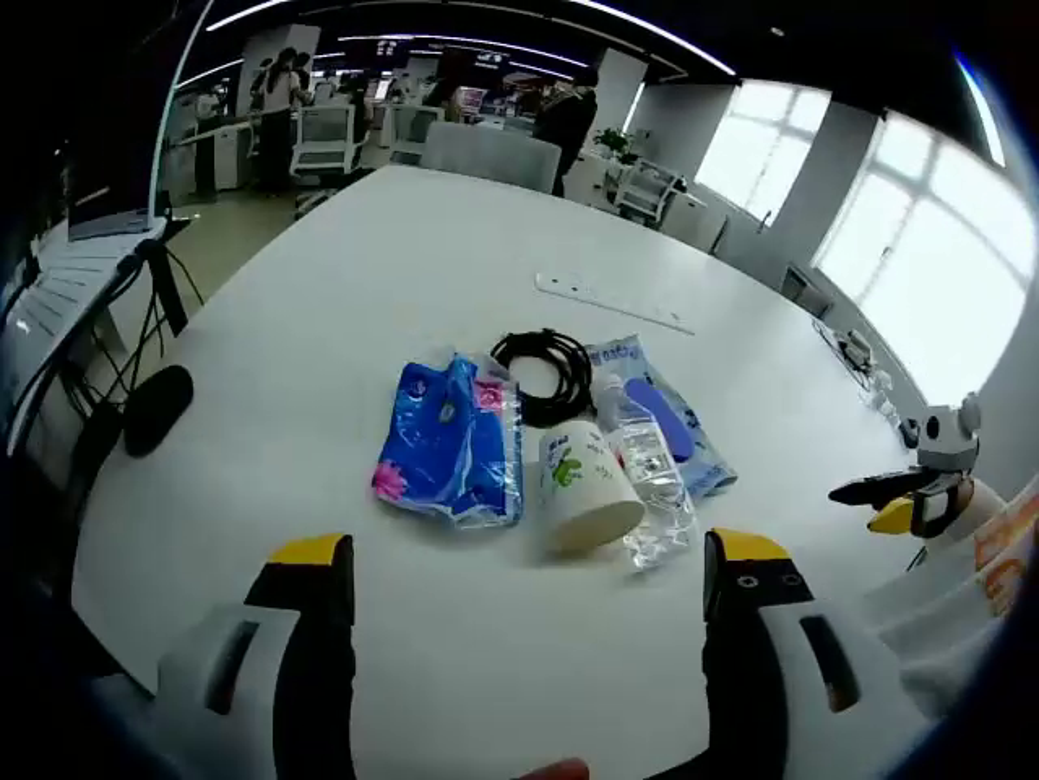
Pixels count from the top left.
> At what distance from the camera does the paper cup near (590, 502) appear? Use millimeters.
The paper cup near (590, 502) sits about 200 mm away.
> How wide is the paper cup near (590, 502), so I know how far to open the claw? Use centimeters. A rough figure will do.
Looks like 6 cm.
